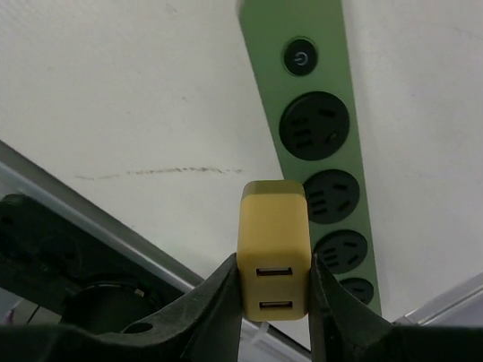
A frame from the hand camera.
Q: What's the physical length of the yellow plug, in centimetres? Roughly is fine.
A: It's about 6 cm long.
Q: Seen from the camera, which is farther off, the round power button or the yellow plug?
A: Probably the round power button.
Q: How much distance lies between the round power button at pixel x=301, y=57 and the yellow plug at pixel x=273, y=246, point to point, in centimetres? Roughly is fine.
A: Close to 9 cm.
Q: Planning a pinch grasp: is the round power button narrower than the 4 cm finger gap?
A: yes
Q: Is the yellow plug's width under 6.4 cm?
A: yes
